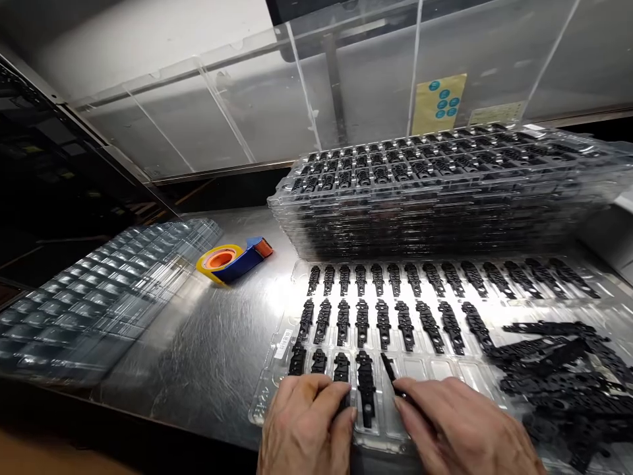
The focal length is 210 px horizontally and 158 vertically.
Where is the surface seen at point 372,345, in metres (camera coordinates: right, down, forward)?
(0.079, 0.202, 0.293)

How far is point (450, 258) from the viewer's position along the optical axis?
1.271 ft

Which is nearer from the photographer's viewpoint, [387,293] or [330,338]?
[330,338]

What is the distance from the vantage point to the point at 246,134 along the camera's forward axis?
0.557 metres

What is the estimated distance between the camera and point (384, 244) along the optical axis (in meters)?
0.416

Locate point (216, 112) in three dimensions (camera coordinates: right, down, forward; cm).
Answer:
(-25.0, -41.2, 51.6)

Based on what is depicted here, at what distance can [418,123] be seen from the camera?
1.617 feet

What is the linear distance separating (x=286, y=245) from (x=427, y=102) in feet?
1.703

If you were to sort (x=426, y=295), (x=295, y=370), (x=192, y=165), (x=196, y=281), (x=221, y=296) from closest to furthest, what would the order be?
(x=295, y=370) < (x=426, y=295) < (x=221, y=296) < (x=196, y=281) < (x=192, y=165)

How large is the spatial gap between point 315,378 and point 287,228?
12.09 inches

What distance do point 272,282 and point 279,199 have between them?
0.759ft

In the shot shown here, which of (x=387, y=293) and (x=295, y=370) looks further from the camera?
(x=387, y=293)

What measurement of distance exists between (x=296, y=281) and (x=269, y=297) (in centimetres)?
6.8

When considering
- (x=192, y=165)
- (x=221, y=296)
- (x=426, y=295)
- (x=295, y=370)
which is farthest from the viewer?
(x=192, y=165)

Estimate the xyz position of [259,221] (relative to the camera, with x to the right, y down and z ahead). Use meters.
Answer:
(-0.190, -0.069, 0.682)

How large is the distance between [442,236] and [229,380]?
0.456 m

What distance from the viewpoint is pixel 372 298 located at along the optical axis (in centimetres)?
35.4

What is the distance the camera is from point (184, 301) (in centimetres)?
49.0

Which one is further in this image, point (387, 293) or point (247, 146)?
point (247, 146)

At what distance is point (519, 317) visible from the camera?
0.293 m

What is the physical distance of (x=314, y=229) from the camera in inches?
16.76

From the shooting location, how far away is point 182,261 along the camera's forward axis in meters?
0.500

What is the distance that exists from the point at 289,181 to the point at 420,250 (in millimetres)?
315
